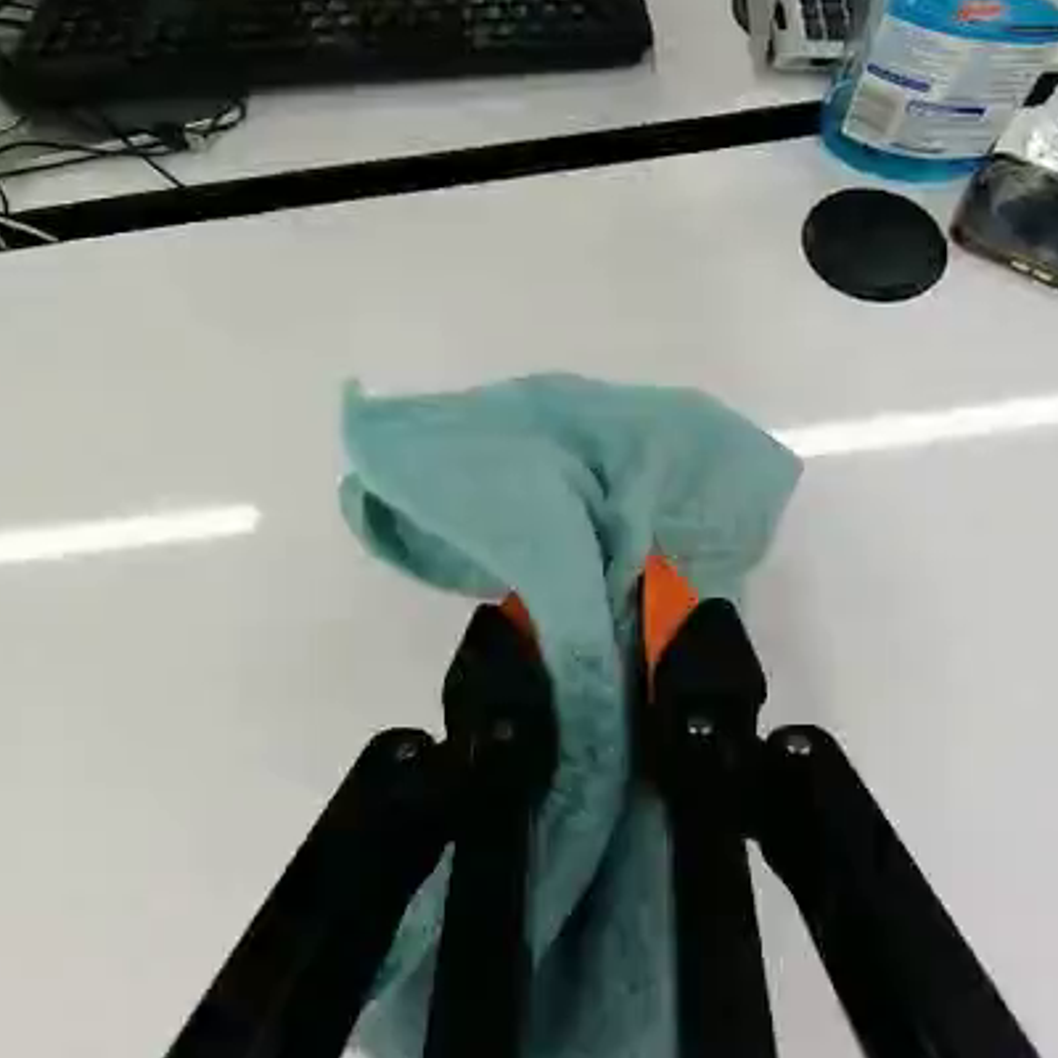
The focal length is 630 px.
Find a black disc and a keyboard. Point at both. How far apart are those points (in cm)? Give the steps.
Black disc: at (874, 244), depth: about 40.2 cm
Keyboard: at (191, 33), depth: about 42.4 cm
Difference in the image plane: about 47.9 cm
Depth difference = 42.4 - 40.2 = 2.2 cm
Distance = sqrt(difference in the image plane^2 + depth difference^2) = sqrt(47.9^2 + 2.2^2) = 48.0 cm
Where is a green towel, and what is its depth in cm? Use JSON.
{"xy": [538, 488], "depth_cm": 14.3}
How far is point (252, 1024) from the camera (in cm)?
8.0
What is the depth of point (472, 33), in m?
0.429
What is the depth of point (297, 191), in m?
0.429
